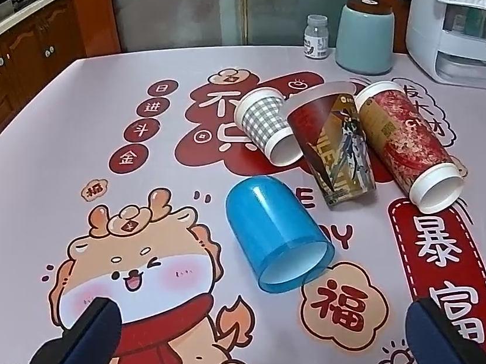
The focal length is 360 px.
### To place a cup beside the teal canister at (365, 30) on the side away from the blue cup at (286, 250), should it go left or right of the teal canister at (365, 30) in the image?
Right

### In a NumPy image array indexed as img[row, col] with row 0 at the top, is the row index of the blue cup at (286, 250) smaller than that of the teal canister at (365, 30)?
No

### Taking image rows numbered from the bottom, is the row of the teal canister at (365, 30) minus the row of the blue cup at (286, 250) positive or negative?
Positive

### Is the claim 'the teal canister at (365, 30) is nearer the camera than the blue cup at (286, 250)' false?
Yes

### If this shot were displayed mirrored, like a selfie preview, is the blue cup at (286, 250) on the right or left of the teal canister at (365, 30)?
Right

